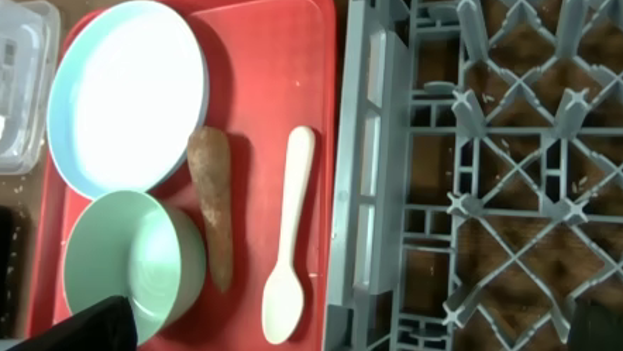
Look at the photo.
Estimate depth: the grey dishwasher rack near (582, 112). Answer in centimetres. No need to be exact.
21 cm.
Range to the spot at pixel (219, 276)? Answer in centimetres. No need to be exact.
36 cm.
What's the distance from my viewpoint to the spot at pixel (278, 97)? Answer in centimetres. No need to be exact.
37 cm.
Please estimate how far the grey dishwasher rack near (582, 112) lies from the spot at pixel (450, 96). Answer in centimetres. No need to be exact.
10 cm.
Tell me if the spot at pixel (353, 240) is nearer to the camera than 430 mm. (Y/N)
Y.
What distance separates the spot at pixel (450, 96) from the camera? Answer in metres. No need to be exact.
0.30 m.
